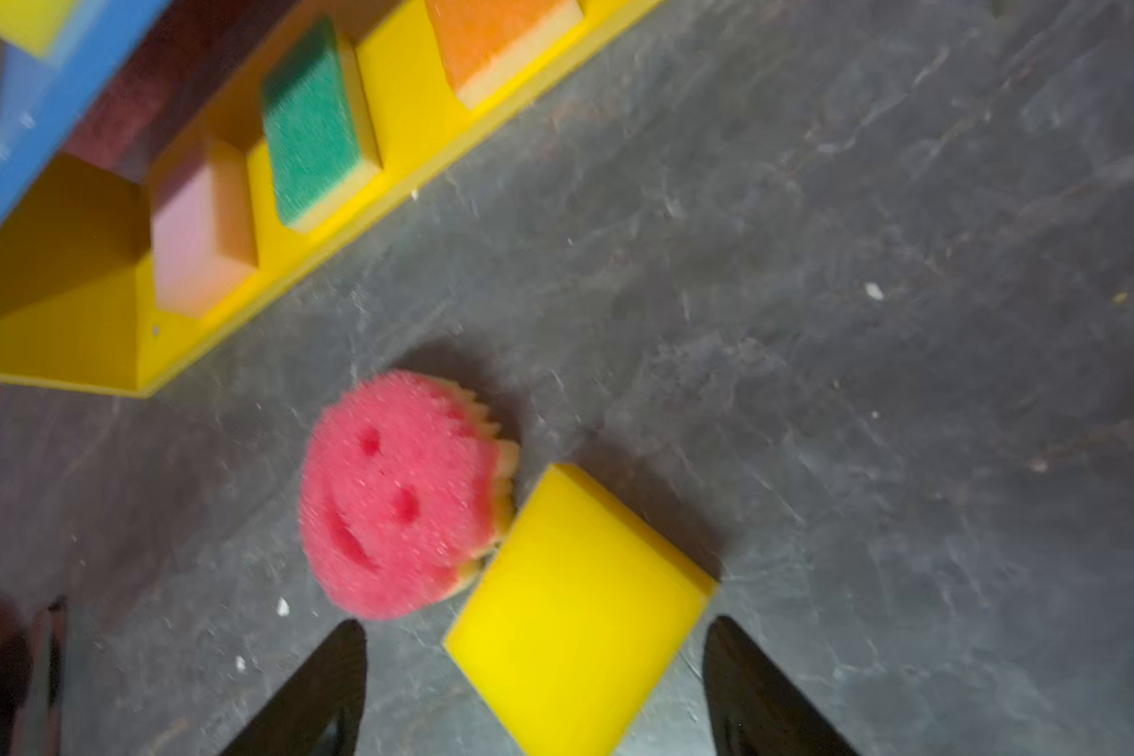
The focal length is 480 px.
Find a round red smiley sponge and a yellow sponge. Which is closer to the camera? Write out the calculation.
Round red smiley sponge: at (406, 492), depth ≈ 20.7 cm
Yellow sponge: at (586, 604), depth ≈ 16.6 cm
Compare the depths: 16.6 < 20.7
Closer to the camera: yellow sponge
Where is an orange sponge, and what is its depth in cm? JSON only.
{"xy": [501, 3], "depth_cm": 23.2}
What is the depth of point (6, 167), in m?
0.203
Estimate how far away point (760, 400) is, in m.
0.178
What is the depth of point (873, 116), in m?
0.175
